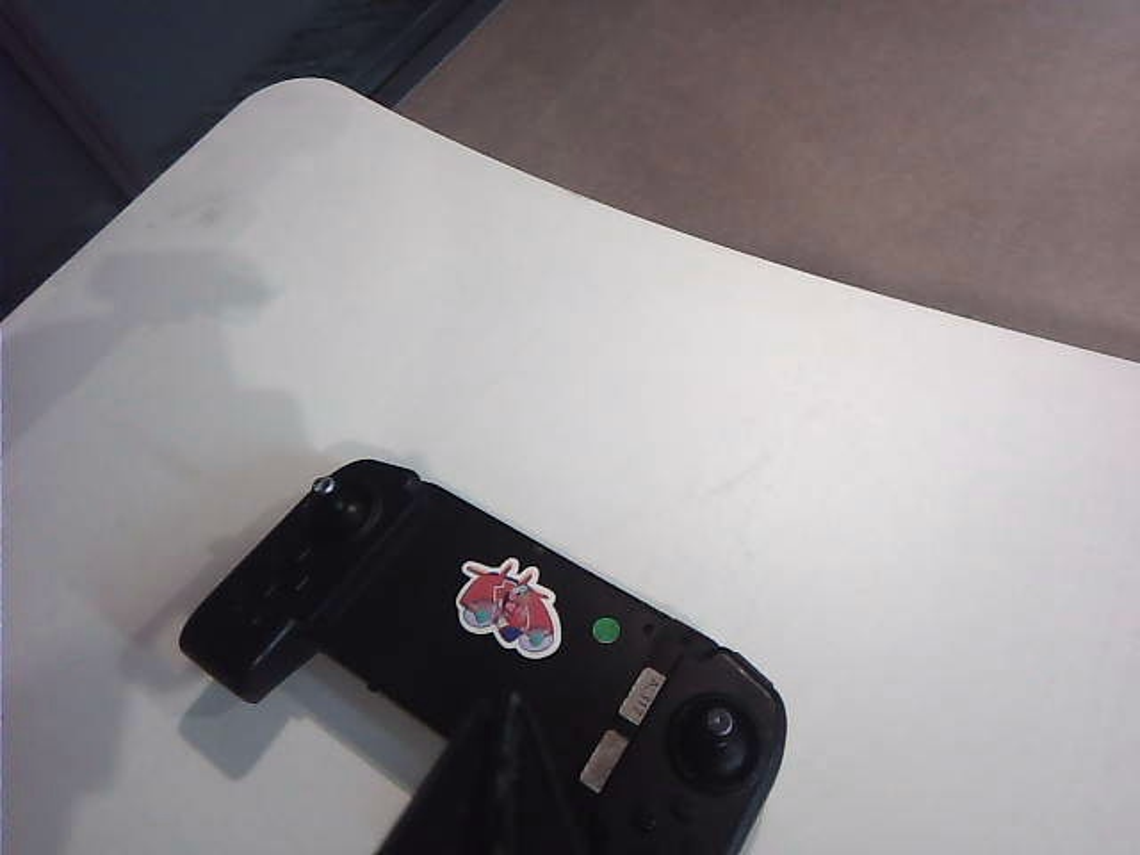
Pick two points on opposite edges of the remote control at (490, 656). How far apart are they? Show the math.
Actual span ≈ 21.6 cm
Edge pixels: (252, 552), (771, 779)
Span in pixels = √((771 − 252)² + (779 − 552)²) = 566 px
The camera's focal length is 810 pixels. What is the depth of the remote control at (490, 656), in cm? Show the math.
Depth = focal length × actual span / span in pixels = 810 × 21.6 / 566 = 30.9 cm
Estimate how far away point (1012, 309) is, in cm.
111.0
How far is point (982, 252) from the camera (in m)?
1.164
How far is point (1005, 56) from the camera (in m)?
1.343
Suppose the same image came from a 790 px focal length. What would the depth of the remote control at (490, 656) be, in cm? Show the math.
Depth = focal length × actual span / span in pixels = 790 × 21.6 / 566 = 30.1 cm
